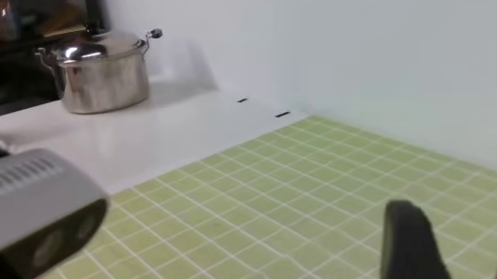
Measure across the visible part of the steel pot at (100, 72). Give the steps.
Actual size ≈ 17.1 cm
Edge pixels: (98, 34), (107, 111)
Size in the image = √((107 - 98)² + (111 - 34)²) = 78 px
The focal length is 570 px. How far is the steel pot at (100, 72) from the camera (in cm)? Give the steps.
Distance = focal length · actual size / size in the image = 570 · 17.1 / 78 = 125.0 cm
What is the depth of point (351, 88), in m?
0.986
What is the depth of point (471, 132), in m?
0.825
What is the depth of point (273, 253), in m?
0.660
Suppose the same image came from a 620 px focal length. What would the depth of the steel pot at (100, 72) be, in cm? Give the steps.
Distance = focal length · actual size / size in the image = 620 · 17.1 / 78 = 135.9 cm
